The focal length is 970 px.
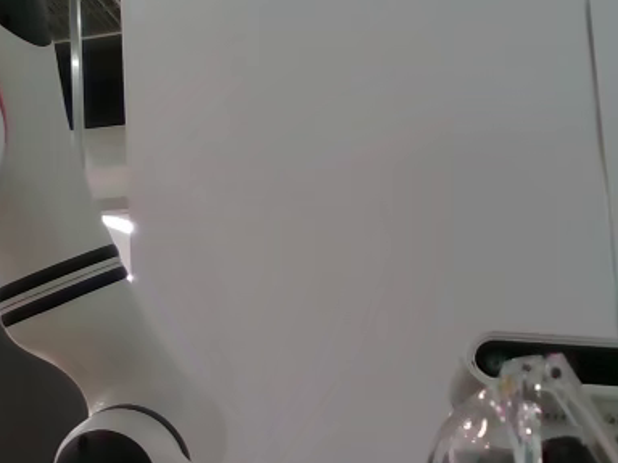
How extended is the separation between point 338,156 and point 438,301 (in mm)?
148

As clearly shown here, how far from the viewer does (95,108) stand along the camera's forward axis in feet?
15.030

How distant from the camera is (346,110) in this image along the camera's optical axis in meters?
0.838

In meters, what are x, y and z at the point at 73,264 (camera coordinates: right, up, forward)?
(-0.130, -0.018, 0.531)

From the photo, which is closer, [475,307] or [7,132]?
[7,132]

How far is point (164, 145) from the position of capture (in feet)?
2.799

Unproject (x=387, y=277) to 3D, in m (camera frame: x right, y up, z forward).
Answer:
(0.065, -0.038, 0.816)

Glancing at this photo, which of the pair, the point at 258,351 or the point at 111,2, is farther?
the point at 111,2

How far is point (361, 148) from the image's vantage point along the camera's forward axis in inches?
32.76

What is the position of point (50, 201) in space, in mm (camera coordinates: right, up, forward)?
(-139, 16, 518)

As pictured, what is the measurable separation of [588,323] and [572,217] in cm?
8.6

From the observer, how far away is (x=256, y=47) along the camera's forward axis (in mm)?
854

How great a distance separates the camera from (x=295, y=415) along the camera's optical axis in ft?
2.657

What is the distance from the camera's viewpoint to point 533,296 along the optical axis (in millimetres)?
800

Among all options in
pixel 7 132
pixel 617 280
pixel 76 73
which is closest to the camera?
pixel 7 132

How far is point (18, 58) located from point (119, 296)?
0.149 m

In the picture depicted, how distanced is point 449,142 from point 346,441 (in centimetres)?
26.3

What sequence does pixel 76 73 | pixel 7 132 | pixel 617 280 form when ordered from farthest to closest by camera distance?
pixel 76 73
pixel 617 280
pixel 7 132

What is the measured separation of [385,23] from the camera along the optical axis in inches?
33.19

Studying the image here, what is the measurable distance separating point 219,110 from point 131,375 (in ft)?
1.148

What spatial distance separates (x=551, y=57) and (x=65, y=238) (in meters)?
0.469

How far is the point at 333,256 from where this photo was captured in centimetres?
82.3
